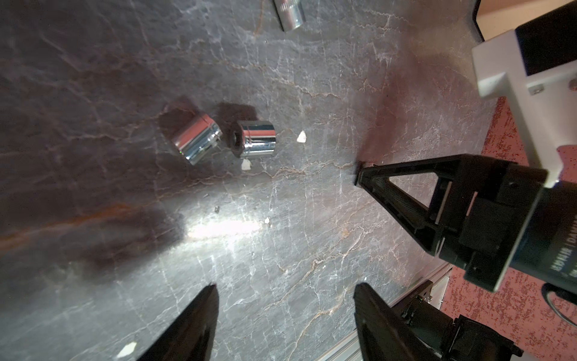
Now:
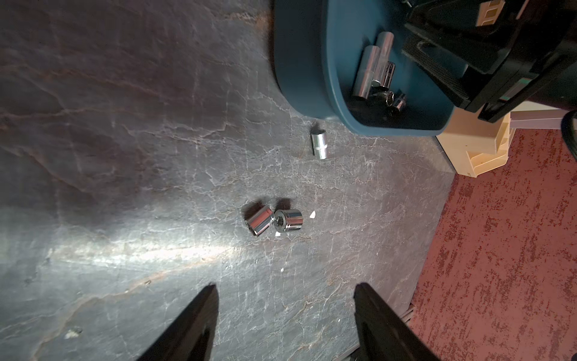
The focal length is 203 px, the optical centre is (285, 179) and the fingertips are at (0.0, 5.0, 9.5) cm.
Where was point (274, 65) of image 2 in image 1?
out of view
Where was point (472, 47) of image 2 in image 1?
out of view
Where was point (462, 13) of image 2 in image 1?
out of view
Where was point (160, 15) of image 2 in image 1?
out of view
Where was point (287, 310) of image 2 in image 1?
[288, 273]
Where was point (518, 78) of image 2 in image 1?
out of view
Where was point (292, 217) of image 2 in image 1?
[254, 130]
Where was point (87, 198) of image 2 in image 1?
out of view
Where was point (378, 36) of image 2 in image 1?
out of view
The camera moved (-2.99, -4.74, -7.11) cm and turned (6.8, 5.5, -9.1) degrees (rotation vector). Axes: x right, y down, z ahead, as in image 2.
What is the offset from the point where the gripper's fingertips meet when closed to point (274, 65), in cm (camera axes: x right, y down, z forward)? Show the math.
In image 1: out of view, so can't triangulate
Estimated depth ≈ 14.6 cm
Right of the camera ≈ -0.8 cm
Down from the camera ≈ -7.7 cm
Offset = (right, down, depth) − fingertips = (-0.8, -7.7, 14.6) − (0.0, 5.0, 9.5) = (-0.8, -12.7, 5.1) cm
Between the fingers? no
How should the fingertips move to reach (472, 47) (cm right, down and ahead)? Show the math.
In image 1: out of view, so can't triangulate
Estimated depth ≈ 14.2 cm
Right of the camera ≈ 13.1 cm
Down from the camera ≈ -8.7 cm
Offset = (right, down, depth) − fingertips = (13.1, -8.7, 14.2) − (0.0, 5.0, 9.5) = (13.1, -13.7, 4.7) cm
Between the fingers? no
